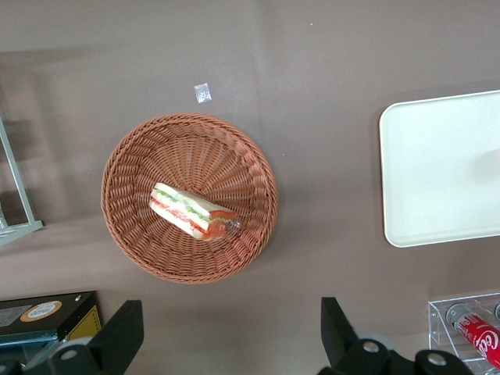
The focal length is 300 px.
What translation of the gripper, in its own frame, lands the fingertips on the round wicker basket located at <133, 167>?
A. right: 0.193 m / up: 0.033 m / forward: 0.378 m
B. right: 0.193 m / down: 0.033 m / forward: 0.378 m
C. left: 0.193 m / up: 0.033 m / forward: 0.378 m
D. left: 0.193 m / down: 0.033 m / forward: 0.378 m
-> C
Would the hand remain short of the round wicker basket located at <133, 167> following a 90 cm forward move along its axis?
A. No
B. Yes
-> A
